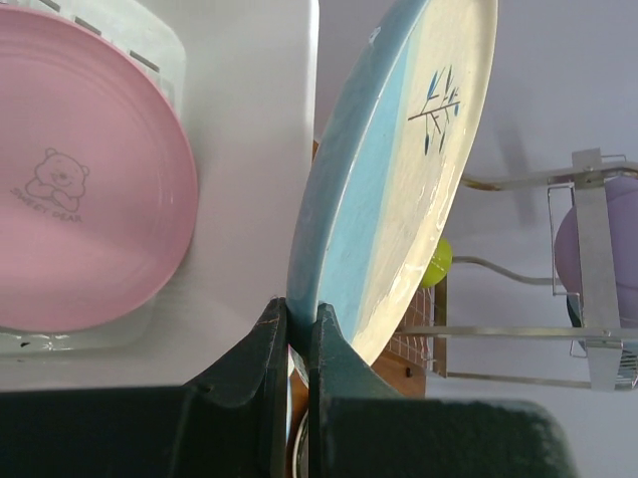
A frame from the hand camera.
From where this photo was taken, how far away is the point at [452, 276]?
Approximately 1.031 meters
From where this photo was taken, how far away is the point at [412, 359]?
Approximately 0.870 meters
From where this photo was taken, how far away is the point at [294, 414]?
Approximately 0.516 meters
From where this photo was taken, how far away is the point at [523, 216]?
Approximately 0.783 meters
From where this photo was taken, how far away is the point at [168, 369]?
Approximately 0.297 meters
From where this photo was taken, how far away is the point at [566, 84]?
Approximately 0.465 meters
